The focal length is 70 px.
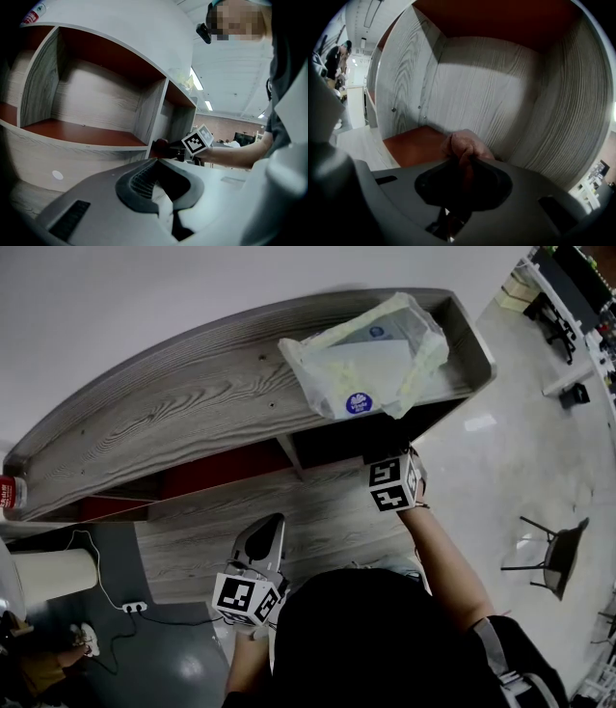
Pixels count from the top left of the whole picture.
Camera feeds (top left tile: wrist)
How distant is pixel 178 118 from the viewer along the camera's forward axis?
0.430m

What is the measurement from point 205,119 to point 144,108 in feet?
16.486

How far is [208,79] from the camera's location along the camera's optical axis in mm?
1856

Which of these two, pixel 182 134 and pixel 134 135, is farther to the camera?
pixel 182 134

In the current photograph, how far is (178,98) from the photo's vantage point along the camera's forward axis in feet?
1.043

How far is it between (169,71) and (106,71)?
23.1 centimetres

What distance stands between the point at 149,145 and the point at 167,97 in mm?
252

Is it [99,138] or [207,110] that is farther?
[207,110]

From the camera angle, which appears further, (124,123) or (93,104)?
(124,123)

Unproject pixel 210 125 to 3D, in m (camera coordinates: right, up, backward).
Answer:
(3.349, -0.166, -3.787)

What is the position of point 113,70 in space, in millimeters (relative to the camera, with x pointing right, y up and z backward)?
(-140, 180, -197)

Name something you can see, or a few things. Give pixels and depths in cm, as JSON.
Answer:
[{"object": "cloth", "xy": [160, 144], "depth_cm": 33.4}]

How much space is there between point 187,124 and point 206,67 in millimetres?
2234

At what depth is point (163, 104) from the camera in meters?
0.382

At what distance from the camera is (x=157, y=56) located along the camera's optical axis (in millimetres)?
292

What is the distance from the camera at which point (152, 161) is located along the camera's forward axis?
3.77 inches

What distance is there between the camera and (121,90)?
0.785ft

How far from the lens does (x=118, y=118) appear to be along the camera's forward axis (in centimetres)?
25.0
